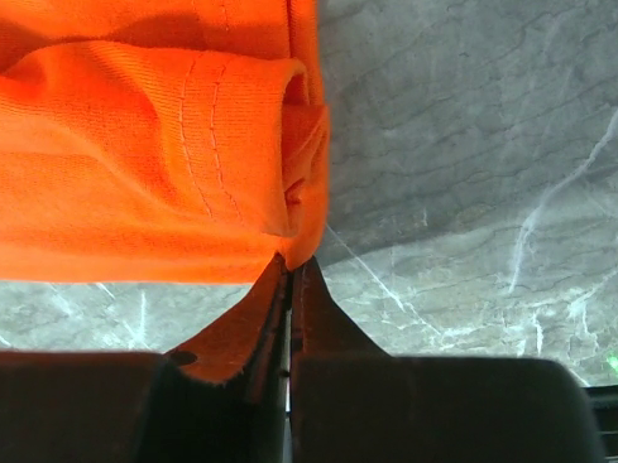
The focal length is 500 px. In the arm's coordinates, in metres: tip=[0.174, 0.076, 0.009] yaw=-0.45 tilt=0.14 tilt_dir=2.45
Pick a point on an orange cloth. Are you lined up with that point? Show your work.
Orange cloth: at (113, 112)
Where the gripper would land: (294, 266)
Gap right in the image ~ -0.032 m
Gap up in the image ~ 0.063 m
Image right, in the arm's axes = (cos(yaw), sin(yaw)) = (cos(-0.45), sin(-0.45)) = (0.900, -0.435)
Image up, in the arm's axes = (-sin(yaw), cos(yaw)) = (0.435, 0.900)
Move = gap right * image right + gap up * image up = -0.032 * (0.900, -0.435) + 0.063 * (0.435, 0.900) = (-0.001, 0.071) m
New position = tip + move = (0.174, 0.076) + (-0.001, 0.071) = (0.173, 0.147) m
Length of the move = sqrt((-0.001)**2 + 0.071**2) = 0.071 m
Lined up (within 0.02 m)? 0.071 >= 0.02, so no
